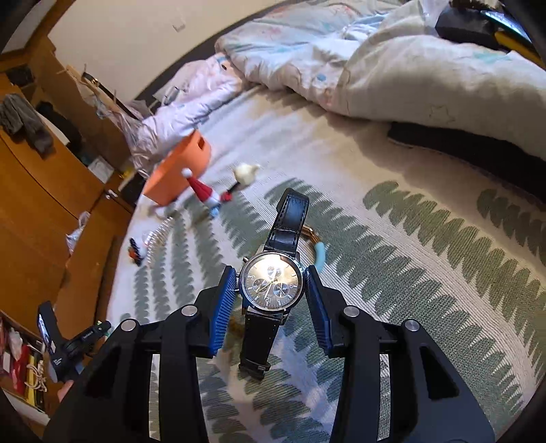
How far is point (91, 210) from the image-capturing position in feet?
3.60

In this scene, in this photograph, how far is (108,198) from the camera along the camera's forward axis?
1326 mm

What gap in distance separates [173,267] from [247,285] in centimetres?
25.0

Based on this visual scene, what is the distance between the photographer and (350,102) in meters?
0.24

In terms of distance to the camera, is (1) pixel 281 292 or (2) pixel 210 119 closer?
(1) pixel 281 292

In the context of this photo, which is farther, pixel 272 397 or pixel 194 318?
pixel 272 397

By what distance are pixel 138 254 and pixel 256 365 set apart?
0.38 meters

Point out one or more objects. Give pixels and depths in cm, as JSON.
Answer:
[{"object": "black-strap wristwatch", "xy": [271, 284], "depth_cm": 10.8}, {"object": "crumpled duvet", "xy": [409, 68], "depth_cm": 13.6}]

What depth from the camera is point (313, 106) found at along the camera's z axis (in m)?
0.36

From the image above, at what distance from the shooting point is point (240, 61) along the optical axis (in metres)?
0.76

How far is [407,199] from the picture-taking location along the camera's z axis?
0.17 meters

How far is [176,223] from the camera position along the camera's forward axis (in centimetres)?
40.4

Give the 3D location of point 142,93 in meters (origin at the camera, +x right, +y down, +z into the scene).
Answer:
(-1.005, -0.997, 1.230)

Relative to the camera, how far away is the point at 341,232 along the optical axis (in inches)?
7.09

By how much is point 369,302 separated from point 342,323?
3.05 inches

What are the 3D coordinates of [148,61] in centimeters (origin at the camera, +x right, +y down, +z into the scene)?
(-94.8, -123.7, 109.8)
